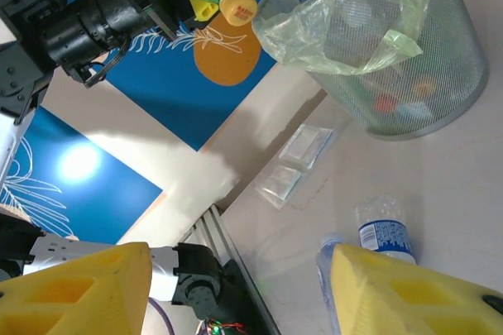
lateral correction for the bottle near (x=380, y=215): right
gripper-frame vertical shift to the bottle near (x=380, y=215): 0.19 meters down
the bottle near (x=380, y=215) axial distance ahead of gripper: 0.25 meters
